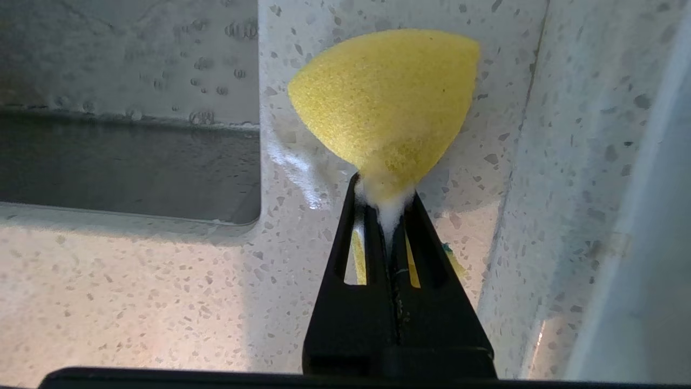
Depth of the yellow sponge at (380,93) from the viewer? 108 millimetres
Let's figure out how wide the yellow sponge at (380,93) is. 55 millimetres
